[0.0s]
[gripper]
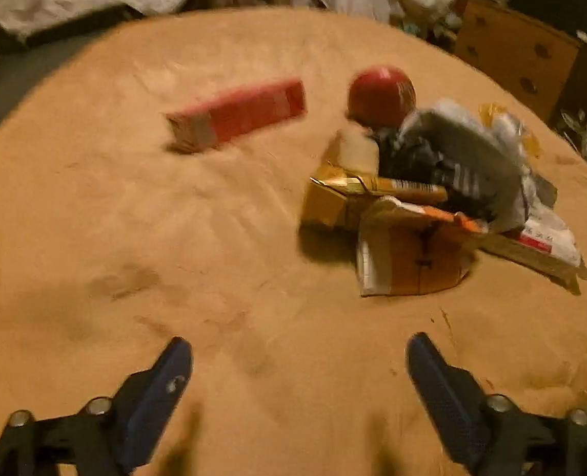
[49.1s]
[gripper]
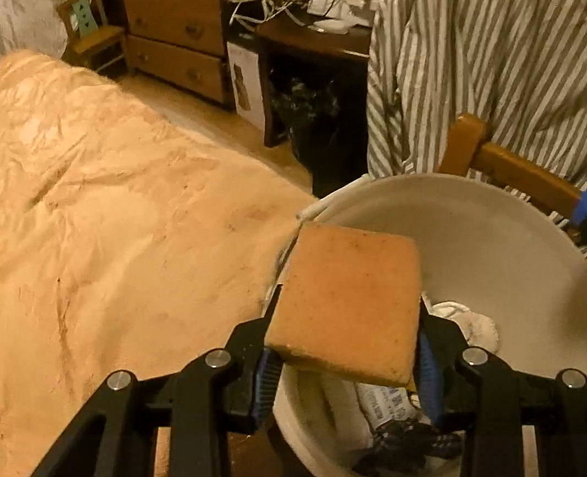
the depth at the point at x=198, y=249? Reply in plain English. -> It's 10.1 inches away.
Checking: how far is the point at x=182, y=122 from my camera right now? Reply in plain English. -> Estimated at 50.0 inches.
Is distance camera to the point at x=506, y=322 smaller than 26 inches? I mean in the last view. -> Yes.
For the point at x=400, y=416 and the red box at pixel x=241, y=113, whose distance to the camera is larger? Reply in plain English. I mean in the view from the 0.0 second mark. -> I'd go with the red box at pixel x=241, y=113.
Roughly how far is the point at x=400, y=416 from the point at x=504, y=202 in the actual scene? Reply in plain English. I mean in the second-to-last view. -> Estimated: 6.4 inches.
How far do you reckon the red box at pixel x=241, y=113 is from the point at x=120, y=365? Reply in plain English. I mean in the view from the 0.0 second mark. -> Looks like 9.1 inches.
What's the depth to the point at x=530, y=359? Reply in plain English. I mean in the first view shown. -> About 5.9 inches.
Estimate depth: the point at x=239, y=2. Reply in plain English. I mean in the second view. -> Looks like 33.6 inches.
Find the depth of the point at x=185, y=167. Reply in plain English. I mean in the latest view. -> Around 12.2 inches.
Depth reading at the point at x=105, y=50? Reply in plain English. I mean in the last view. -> Around 55.9 inches.
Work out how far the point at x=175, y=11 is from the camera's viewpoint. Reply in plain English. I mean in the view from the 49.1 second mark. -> Its depth is about 41.5 inches.
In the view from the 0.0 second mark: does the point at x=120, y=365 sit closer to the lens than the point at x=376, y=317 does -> Yes.
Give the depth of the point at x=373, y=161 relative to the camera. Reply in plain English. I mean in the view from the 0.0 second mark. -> 7.6 inches or so.
